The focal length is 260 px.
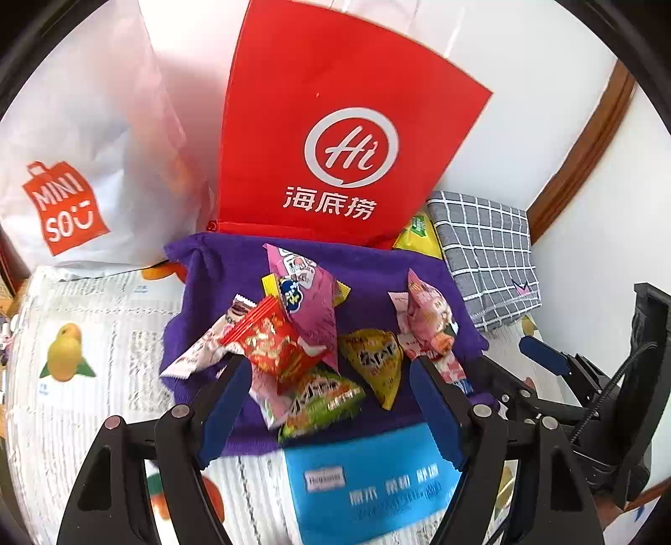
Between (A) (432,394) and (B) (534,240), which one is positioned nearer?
(A) (432,394)

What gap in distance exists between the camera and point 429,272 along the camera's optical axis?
34.0 cm

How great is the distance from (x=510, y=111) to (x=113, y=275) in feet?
2.03

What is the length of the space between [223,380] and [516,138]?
551 millimetres

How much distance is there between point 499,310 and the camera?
345 millimetres

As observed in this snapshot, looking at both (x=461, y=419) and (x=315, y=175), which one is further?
(x=315, y=175)

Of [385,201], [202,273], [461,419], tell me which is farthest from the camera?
[385,201]

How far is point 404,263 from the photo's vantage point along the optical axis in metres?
0.33

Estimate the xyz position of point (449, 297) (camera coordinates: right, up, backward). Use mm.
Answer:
(159, -9, -322)

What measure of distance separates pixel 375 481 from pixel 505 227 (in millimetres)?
503

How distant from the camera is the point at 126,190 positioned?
141 millimetres

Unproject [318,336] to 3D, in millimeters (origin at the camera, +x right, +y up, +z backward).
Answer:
(-11, -37, -206)

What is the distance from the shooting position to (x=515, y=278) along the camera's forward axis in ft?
1.39

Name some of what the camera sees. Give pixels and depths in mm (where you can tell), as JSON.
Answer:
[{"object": "fruit-printed tablecloth", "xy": [83, 318]}, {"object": "purple towel", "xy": [368, 268], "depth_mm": 320}, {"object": "yellow triangular packet", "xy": [373, 360], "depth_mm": 219}, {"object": "blue box", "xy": [368, 482], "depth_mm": 139}, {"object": "red paper bag", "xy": [335, 138], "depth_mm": 187}, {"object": "pink packet", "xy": [309, 301], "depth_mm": 201}]

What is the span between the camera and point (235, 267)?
261mm

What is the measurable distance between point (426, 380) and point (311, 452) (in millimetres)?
102

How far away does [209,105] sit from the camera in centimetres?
21.5

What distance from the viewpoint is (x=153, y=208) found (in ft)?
0.58
